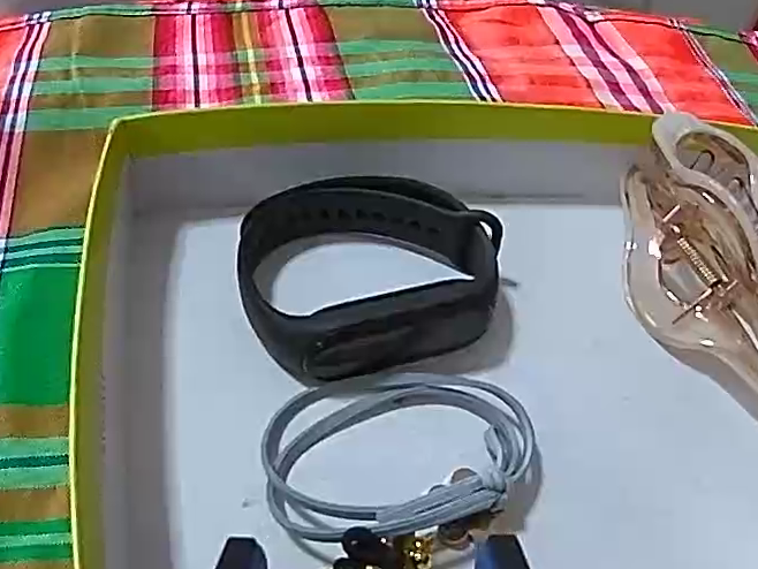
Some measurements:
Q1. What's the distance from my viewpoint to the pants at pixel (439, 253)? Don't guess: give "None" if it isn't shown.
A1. None

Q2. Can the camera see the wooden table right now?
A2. no

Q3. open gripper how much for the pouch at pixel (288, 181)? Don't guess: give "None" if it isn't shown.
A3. None

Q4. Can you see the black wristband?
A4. yes

